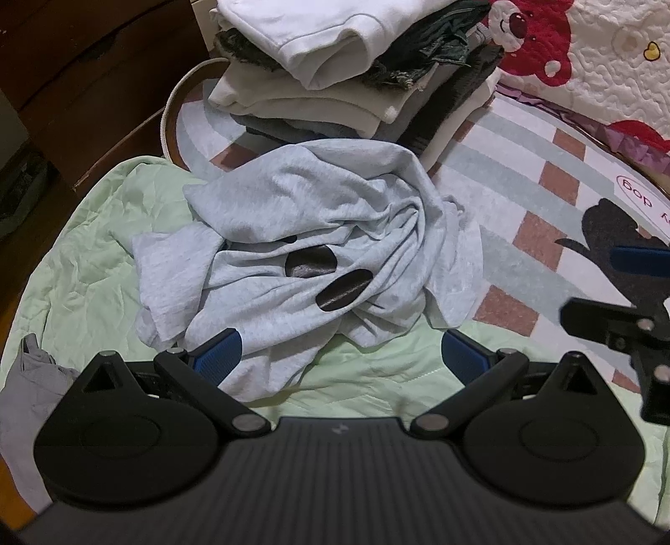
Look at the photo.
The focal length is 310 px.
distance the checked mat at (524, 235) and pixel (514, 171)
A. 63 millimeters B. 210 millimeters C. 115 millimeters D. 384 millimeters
C
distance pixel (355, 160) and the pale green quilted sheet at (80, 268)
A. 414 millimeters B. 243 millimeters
A
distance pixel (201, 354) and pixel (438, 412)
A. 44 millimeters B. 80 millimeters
B
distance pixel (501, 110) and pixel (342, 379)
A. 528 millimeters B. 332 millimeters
A
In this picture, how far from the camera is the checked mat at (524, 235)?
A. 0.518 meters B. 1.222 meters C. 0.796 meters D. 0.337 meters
D
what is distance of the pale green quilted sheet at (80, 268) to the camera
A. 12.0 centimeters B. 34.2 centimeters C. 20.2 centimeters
B
